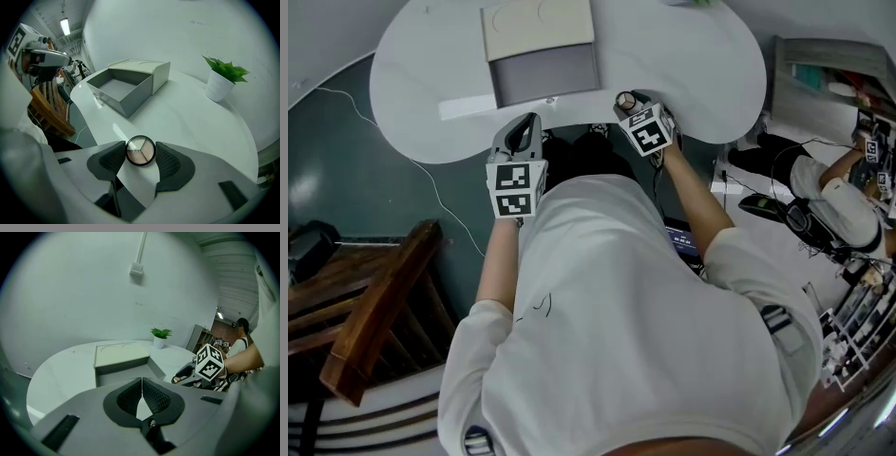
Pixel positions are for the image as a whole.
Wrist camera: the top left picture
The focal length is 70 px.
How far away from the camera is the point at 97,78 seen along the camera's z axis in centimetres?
24.2

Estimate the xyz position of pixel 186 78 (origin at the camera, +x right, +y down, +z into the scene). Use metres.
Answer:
(0.243, -0.177, 0.292)

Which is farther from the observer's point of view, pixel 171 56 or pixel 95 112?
pixel 171 56

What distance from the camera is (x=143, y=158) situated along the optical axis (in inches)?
3.73

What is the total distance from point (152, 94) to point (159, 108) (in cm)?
6.2

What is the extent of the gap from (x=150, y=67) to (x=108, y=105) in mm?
183

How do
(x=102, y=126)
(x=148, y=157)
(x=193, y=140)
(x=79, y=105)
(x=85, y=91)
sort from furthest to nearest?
(x=85, y=91)
(x=79, y=105)
(x=102, y=126)
(x=193, y=140)
(x=148, y=157)

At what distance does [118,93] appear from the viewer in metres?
0.225

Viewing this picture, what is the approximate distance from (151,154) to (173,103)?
0.507 feet

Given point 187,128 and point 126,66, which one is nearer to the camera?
point 187,128

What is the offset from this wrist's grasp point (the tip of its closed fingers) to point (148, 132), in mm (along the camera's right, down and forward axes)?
(24, -5, 37)

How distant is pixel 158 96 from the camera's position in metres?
0.211

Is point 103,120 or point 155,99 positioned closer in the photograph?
point 103,120

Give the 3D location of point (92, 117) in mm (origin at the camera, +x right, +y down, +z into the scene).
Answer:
(-152, 19, 181)

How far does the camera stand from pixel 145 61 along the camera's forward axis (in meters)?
0.256

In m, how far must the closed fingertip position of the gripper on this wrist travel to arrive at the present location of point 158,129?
0.063

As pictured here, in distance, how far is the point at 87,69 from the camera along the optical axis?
2.573 metres

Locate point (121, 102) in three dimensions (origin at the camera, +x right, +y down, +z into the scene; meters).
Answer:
(-0.039, -0.017, 0.126)

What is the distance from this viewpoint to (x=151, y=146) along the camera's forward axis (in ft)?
0.340

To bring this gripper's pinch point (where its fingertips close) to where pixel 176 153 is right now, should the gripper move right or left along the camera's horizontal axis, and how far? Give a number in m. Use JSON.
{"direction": "right", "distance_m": 0.041}

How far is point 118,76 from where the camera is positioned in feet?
0.878

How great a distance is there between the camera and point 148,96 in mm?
204

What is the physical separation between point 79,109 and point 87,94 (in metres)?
0.090

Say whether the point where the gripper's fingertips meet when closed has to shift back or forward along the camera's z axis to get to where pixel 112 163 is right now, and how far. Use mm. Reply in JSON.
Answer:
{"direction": "back", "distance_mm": 48}

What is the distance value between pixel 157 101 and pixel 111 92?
170 mm

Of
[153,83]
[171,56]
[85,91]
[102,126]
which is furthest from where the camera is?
[171,56]

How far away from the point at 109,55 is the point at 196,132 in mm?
1287
